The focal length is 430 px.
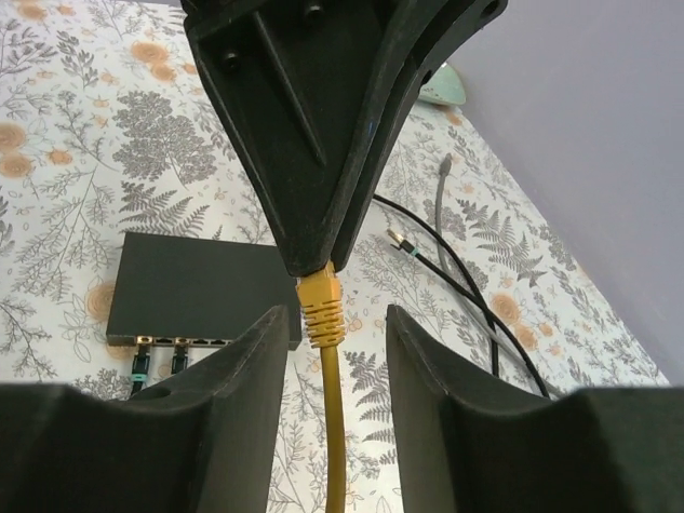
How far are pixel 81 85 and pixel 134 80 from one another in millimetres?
59

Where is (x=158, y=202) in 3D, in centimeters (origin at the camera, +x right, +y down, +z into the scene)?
(-18.9, -5.6, 43.5)

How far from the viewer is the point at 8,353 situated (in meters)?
0.32

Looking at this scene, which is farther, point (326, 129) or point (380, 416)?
point (380, 416)

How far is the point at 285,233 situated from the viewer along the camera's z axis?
13.5 cm

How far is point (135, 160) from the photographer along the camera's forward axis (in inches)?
17.89

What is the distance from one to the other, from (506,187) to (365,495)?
49.2 cm

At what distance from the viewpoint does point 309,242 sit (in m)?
0.13

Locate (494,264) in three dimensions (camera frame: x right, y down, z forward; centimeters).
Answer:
(19.8, 1.0, 55.2)

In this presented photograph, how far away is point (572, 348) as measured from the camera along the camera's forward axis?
0.52m

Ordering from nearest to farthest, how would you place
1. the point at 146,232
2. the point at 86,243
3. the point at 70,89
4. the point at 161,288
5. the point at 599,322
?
the point at 161,288, the point at 86,243, the point at 146,232, the point at 70,89, the point at 599,322

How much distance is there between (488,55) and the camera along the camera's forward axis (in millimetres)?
698

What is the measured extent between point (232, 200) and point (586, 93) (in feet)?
1.62

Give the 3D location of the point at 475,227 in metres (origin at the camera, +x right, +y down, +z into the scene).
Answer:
(0.183, -0.040, 0.579)

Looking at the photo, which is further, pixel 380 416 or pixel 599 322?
pixel 599 322

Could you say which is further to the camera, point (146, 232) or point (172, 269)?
point (146, 232)

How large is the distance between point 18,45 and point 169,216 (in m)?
0.29

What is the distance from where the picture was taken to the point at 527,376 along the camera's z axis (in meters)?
0.47

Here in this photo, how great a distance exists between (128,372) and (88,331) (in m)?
0.05

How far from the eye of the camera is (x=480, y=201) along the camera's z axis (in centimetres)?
61.4

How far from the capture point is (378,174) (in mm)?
152

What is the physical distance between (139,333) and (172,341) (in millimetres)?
27

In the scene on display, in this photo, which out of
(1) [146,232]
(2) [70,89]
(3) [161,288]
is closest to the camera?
(3) [161,288]
